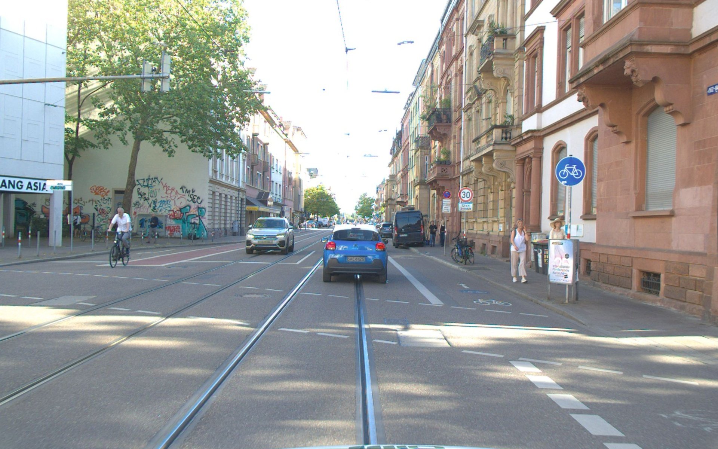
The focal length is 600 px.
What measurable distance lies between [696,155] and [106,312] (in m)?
10.9

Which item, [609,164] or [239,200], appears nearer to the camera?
[609,164]

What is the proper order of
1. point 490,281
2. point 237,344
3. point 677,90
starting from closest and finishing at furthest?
point 237,344 → point 677,90 → point 490,281

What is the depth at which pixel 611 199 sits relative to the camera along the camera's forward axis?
15.1 m

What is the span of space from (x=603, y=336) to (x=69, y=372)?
718 cm

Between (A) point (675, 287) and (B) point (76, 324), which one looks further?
(A) point (675, 287)

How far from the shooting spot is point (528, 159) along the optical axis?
76.5ft

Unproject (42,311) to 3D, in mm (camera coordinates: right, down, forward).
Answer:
(-5205, 1386, 9744)

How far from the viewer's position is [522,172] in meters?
24.3

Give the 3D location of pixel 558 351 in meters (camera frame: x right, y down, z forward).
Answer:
(2.48, 1.59, 7.72)

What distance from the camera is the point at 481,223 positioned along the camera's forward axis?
32.4m

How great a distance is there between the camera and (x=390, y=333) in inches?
335

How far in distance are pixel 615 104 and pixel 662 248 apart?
11.3 feet

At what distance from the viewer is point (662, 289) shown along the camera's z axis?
12.4 metres

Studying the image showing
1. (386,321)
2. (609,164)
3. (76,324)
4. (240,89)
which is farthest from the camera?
(240,89)

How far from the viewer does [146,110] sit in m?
38.6

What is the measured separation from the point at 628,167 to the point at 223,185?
4068 centimetres

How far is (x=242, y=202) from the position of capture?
60.7 m

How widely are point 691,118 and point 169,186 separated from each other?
39758 mm

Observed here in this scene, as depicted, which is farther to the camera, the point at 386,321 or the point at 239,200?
the point at 239,200

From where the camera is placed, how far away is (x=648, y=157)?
13.7m

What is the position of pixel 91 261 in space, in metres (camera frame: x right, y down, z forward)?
(-10.23, 1.45, 22.55)

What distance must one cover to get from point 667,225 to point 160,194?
3939 cm
